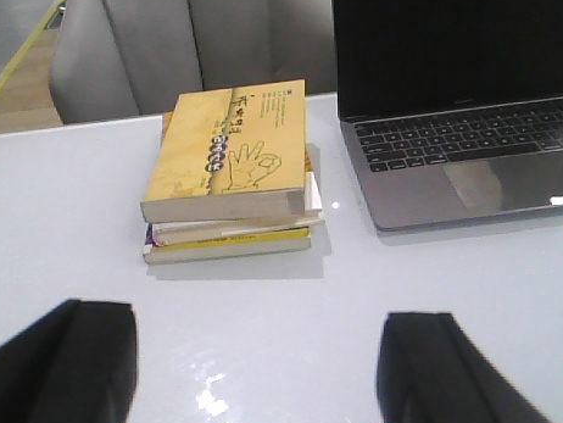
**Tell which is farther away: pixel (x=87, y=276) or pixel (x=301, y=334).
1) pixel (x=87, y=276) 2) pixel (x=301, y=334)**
1)

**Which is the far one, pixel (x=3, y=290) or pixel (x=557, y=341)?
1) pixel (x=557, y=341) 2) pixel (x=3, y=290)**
2)

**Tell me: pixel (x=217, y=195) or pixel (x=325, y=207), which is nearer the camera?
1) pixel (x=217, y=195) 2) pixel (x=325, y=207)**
1)

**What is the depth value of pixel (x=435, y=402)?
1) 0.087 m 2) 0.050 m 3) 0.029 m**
1)

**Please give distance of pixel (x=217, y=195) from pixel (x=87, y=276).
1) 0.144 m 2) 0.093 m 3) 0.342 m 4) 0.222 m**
1)

